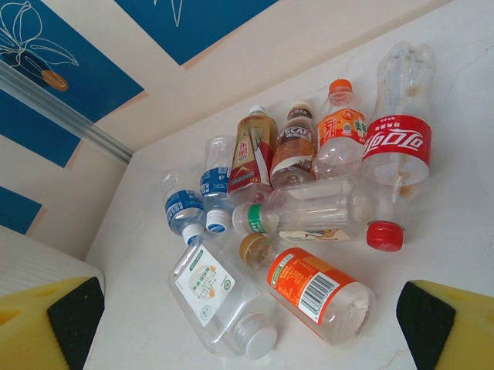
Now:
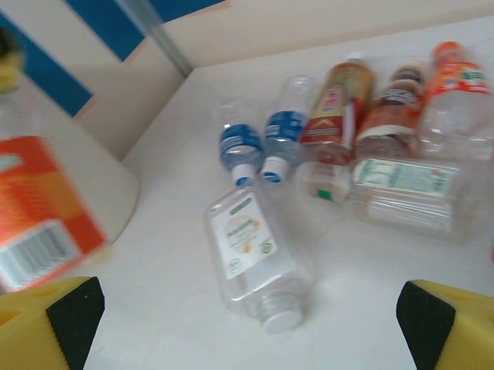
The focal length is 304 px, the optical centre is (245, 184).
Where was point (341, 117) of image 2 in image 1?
[255, 161]
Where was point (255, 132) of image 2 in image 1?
[194, 193]
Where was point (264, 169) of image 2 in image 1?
[207, 224]
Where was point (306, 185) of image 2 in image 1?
[242, 225]
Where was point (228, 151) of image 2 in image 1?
[175, 217]
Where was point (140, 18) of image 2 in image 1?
[71, 125]
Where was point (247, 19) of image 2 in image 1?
[164, 101]
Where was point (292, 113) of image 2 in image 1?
[218, 169]
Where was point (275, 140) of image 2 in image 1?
[209, 196]
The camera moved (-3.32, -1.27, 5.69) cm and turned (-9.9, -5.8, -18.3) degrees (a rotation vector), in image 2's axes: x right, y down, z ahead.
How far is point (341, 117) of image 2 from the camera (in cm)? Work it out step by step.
In image 1: (255, 161)
Lens distortion: small
Without the rotation = (255, 161) rotated by (9.9, 5.8, 18.3) degrees = (302, 117)
Disparity in x = 302 - 341 = -39 px
Pixels from centre = 302 - 245 = 57 px
Depth = (focal length * move right - pixels from centre * move ahead) / disparity = (304 * (-3.32) - 57 * 5.69) / (-39) = (-1009.28 - 324.33) / (-39) = -1333.61 / (-39) = 34.2 cm
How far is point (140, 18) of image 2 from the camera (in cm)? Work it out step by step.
In image 1: (71, 125)
Lens distortion: small
Without the rotation = (71, 125) rotated by (9.9, 5.8, 18.3) degrees = (135, 24)
Disparity in y = 24 - 18 = 6 px, too small to triangulate
Depth ~ 74.2 cm
